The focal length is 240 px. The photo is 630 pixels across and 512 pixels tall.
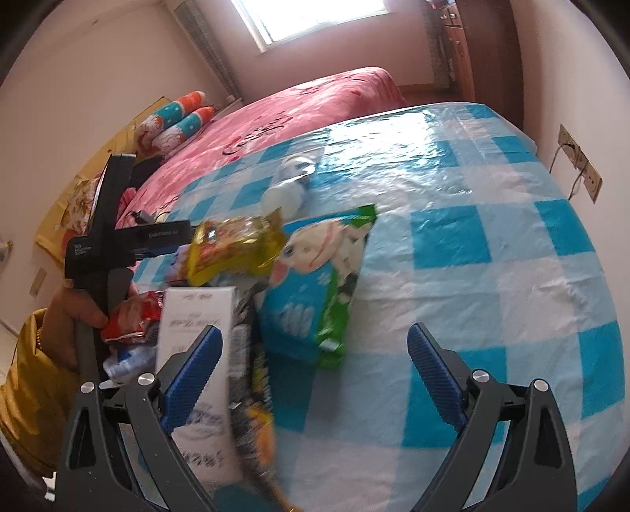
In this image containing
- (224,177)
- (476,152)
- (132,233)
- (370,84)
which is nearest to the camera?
(132,233)

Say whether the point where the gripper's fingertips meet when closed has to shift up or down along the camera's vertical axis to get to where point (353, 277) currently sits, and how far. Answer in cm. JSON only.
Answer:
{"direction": "up", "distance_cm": 2.6}

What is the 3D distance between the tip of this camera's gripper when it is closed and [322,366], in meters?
0.03

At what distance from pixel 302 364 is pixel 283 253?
7.3 cm

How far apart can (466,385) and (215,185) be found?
1.449 feet

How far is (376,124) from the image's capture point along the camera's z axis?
11.74 inches

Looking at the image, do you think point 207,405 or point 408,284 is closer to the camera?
point 207,405

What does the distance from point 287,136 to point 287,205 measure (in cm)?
51.4

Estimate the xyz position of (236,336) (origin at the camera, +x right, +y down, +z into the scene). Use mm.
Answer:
(-49, 46, 136)

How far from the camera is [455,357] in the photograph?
0.08 metres

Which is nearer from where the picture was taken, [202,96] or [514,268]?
[514,268]

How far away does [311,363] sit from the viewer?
0.14m

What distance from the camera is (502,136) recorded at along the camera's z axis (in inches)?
7.44

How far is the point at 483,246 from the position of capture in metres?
0.14

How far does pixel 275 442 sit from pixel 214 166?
0.87 metres

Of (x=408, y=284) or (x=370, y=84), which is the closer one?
(x=408, y=284)

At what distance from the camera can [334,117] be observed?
0.67 meters

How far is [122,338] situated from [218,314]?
107 mm

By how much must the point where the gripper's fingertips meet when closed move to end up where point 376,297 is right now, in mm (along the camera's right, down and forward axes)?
(37, -13, 24)

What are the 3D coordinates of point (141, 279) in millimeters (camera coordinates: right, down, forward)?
(-283, 29, 317)

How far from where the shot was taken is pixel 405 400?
108 mm

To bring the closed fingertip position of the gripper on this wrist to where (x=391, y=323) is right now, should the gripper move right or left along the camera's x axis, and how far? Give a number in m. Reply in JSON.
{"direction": "right", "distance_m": 0.044}

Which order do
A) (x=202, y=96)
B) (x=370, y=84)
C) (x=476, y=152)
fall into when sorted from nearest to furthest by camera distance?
1. (x=476, y=152)
2. (x=370, y=84)
3. (x=202, y=96)

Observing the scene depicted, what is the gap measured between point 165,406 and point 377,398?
0.343 feet

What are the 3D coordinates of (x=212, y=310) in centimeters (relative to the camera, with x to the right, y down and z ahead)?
(-6.9, 3.3, 14.9)

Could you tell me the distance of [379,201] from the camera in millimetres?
204

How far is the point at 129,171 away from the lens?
0.16 metres
